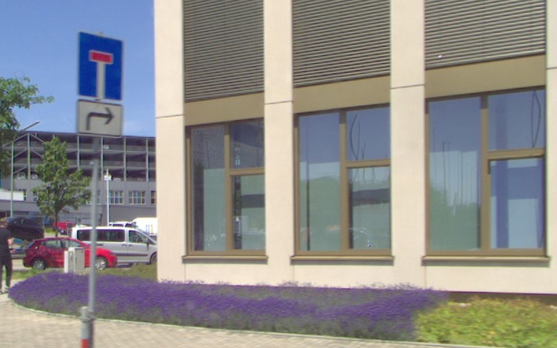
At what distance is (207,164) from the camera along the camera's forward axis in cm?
1580

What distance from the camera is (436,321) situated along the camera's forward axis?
1022 centimetres

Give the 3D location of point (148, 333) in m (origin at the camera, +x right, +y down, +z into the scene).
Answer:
(-2.05, 2.42, 9.98)

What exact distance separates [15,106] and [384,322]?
59.7 feet

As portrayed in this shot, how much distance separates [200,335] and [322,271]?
184 inches

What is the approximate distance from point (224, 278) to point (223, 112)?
3658 mm

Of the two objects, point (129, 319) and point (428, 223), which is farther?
point (428, 223)

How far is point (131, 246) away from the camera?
1175 inches

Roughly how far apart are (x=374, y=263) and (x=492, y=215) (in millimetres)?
2313

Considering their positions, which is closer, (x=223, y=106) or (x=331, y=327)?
(x=331, y=327)

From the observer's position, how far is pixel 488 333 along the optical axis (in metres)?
9.50

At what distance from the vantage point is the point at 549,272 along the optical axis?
12.5 meters

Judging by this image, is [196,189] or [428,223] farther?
[196,189]

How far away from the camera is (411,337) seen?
9.28 meters

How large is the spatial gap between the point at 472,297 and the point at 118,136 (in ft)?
28.5

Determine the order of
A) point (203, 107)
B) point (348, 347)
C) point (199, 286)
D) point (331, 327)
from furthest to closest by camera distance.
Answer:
point (203, 107)
point (199, 286)
point (331, 327)
point (348, 347)

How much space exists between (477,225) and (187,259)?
622 centimetres

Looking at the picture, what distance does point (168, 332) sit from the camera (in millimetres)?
10192

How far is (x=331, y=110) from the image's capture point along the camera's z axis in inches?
565

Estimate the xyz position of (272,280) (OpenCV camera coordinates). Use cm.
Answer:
(-15, 225, 1441)

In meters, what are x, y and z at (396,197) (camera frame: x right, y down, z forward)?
(2.28, 0.47, 13.56)

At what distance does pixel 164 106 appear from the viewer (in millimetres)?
15769

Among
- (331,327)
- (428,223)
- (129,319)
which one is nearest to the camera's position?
(331,327)
